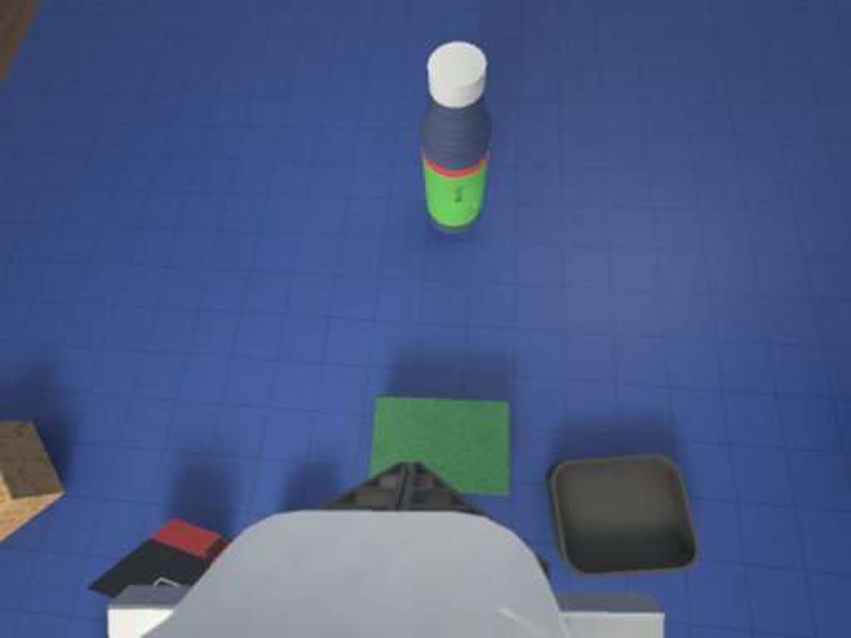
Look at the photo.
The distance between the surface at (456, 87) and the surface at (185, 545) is 32.9 cm.
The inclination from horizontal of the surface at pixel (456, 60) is 0 degrees.
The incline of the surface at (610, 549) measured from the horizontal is 0 degrees.
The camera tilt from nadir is 17 degrees.
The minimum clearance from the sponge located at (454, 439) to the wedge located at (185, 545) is 10.8 cm.
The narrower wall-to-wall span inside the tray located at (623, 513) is 6.4 cm.
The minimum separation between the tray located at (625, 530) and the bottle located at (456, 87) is 19.2 cm.
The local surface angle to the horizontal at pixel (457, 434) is 0 degrees.
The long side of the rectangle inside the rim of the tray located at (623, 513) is 8.0 cm.
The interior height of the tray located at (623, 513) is 1.6 cm.
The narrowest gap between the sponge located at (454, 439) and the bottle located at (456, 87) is 13.9 cm.
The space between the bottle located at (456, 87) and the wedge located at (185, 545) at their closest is 28.0 cm.
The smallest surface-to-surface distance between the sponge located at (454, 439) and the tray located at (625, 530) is 2.9 cm.
